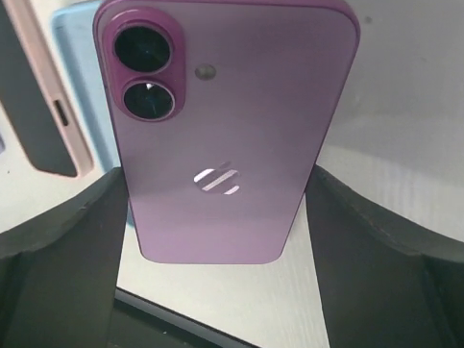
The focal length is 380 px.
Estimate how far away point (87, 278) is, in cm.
9.9
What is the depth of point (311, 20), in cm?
9.6
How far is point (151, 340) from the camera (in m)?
0.359
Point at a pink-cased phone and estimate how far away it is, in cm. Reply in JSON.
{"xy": [224, 78], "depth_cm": 10.8}
